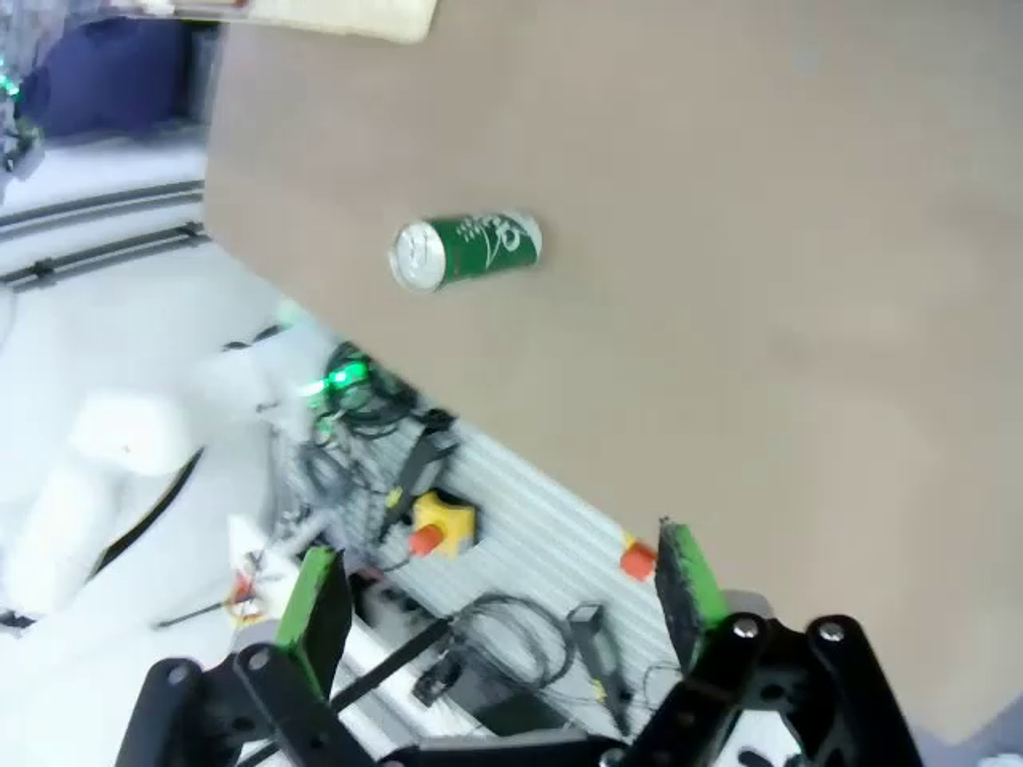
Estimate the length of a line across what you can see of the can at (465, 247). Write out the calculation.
Actual size ≈ 4.7 cm
Edges: (457, 217), (473, 277)
Apparent size = sqrt((473 - 457)^2 + (277 - 217)^2) = 62 px
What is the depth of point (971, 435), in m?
0.330
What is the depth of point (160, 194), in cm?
117.4
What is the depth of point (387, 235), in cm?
59.5
